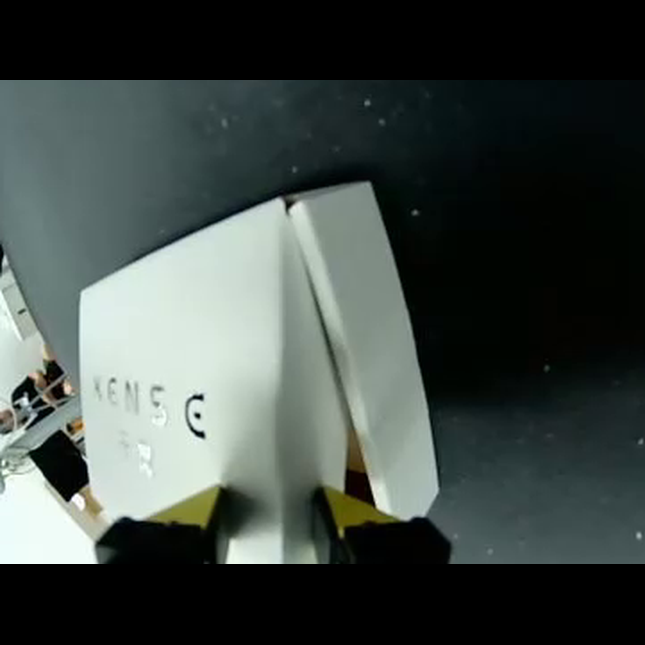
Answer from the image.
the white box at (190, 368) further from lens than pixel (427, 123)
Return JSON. {"value": true}
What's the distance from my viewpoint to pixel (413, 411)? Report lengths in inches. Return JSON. {"value_in": 5.4}
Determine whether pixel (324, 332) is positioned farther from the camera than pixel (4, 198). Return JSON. {"value": false}
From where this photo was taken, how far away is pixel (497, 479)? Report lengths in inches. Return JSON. {"value_in": 5.5}
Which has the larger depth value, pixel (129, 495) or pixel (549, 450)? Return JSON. {"value": "pixel (129, 495)"}
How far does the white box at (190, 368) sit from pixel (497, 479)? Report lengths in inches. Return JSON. {"value_in": 5.3}
